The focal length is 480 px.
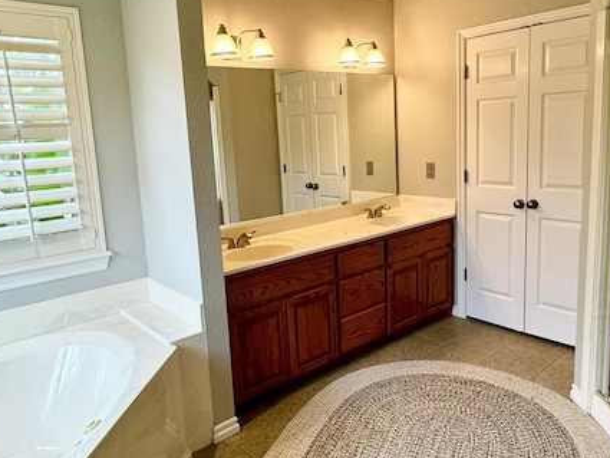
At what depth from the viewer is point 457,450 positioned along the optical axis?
2226 millimetres

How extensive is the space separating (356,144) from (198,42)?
1711 millimetres

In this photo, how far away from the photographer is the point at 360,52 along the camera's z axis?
351 centimetres

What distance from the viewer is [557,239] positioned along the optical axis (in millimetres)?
3063

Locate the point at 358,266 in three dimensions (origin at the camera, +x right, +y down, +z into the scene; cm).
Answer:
(33, 23, 299)

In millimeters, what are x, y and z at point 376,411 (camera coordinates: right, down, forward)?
(382, 959, 2567)

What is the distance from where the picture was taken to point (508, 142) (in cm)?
318

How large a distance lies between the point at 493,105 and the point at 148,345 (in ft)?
8.57

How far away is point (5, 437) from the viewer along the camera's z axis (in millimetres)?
2129

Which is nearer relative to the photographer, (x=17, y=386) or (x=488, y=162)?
(x=17, y=386)

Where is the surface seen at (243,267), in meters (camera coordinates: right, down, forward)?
(-0.31, 0.19, 2.45)

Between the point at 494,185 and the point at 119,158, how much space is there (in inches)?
95.5

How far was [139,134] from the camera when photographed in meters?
2.51

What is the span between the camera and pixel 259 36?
2.84 m

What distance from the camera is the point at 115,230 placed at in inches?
102

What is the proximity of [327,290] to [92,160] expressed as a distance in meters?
1.46

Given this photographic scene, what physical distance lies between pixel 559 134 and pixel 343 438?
2205mm

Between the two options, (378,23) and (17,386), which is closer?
(17,386)

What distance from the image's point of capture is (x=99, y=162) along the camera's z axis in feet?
8.14

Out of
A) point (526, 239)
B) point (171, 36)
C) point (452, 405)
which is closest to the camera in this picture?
point (171, 36)

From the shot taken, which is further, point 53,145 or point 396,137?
point 396,137

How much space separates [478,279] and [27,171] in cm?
296

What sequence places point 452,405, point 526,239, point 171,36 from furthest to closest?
1. point 526,239
2. point 452,405
3. point 171,36
